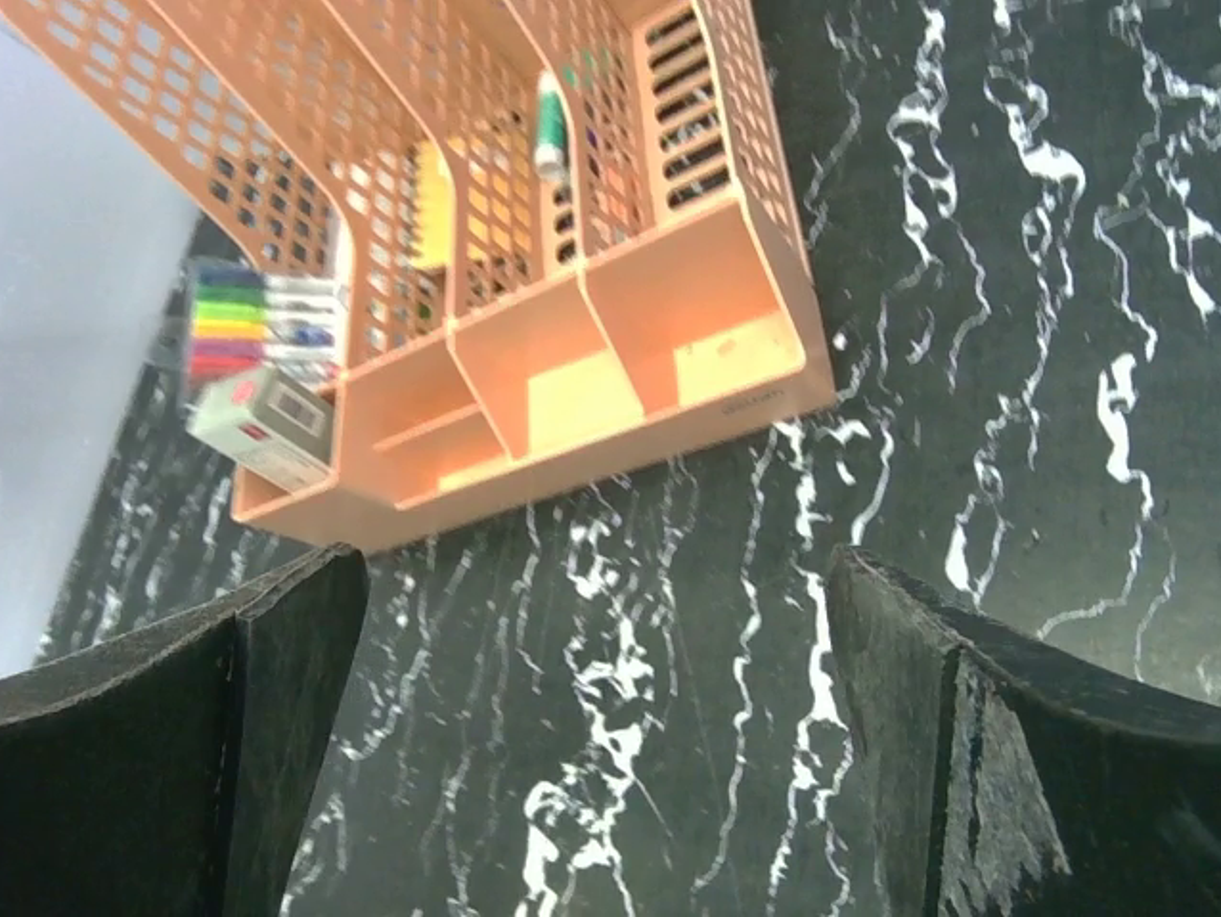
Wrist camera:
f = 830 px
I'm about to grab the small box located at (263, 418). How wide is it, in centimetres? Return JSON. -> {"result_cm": 7.5}
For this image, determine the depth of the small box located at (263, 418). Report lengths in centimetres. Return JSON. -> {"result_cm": 41.8}
